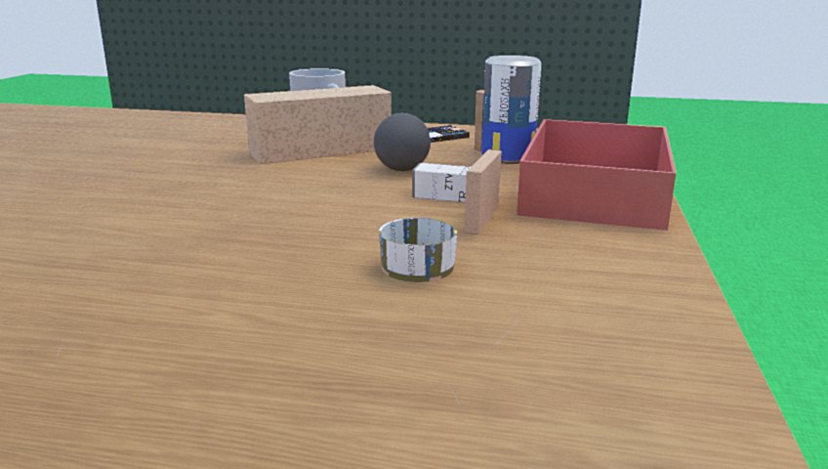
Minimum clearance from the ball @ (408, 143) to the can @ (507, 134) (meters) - 0.078m
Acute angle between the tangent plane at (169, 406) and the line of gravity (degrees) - 90 degrees
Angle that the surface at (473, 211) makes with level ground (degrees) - 90 degrees
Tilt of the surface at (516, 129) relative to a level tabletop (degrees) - 90 degrees
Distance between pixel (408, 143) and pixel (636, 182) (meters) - 0.258m
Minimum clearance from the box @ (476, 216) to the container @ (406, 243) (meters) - 0.055m
